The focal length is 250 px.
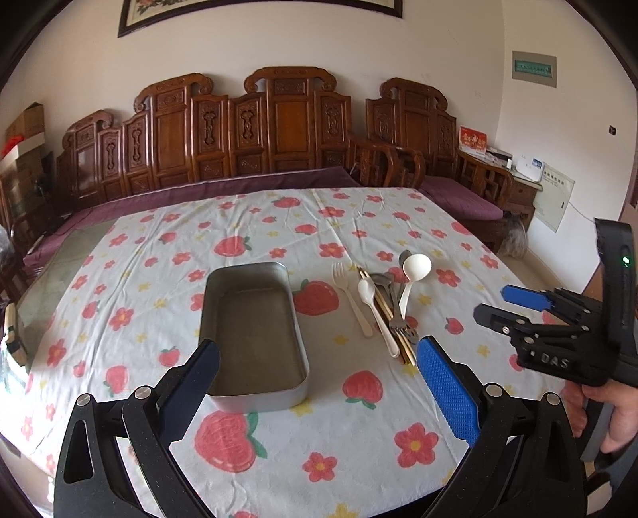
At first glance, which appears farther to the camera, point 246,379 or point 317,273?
point 317,273

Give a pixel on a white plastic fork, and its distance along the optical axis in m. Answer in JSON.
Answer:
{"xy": [345, 288], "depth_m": 0.406}

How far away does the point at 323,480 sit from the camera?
0.182 meters

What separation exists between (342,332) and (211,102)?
4.564 ft

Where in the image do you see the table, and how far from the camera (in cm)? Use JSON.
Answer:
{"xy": [319, 446], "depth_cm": 21.5}

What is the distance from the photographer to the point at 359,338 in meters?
0.331

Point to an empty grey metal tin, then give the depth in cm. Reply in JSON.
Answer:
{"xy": [255, 334], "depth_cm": 32.7}

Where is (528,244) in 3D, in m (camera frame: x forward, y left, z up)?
(1.378, -1.622, 0.205)

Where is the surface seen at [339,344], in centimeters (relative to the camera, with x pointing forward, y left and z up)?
(32.3, -2.8, -10.0)

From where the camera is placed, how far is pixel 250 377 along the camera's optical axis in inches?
10.80

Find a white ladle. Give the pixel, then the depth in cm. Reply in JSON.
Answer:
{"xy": [414, 274], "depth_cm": 44.4}

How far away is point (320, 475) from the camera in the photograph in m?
0.187

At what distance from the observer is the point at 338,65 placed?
1068 mm

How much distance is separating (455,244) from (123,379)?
2.377ft

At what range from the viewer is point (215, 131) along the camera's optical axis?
3.660ft

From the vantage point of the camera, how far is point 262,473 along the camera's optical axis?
0.184 m

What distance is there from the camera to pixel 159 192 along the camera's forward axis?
109.7 centimetres

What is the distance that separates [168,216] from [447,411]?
0.762 metres

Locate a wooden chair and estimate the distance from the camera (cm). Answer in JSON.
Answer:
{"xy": [471, 175], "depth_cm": 129.9}

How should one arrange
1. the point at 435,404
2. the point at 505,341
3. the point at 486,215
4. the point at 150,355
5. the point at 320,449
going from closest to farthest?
the point at 320,449, the point at 435,404, the point at 150,355, the point at 505,341, the point at 486,215

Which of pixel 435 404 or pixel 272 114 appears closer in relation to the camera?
pixel 435 404

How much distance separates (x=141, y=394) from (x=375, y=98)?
5.417 ft
